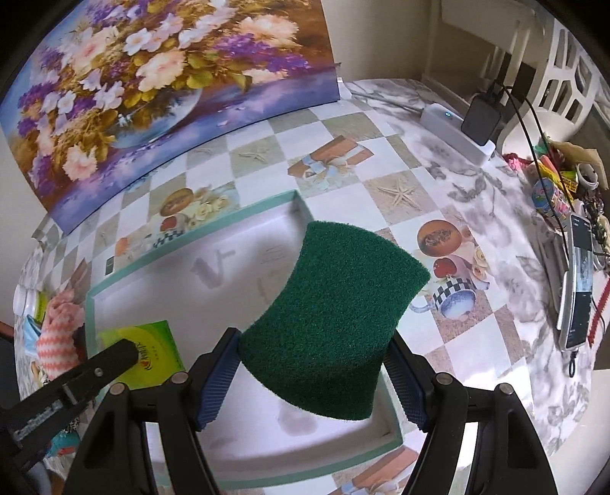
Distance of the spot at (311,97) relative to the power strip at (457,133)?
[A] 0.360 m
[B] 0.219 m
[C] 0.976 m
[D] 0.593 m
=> [B] 0.219 m
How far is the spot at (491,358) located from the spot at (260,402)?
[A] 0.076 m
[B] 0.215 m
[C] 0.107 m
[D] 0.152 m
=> [B] 0.215 m
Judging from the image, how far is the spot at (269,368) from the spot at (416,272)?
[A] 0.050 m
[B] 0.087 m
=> [B] 0.087 m
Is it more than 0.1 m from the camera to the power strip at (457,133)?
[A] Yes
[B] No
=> [A] Yes
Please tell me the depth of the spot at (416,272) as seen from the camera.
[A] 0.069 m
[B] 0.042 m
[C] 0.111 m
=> [C] 0.111 m
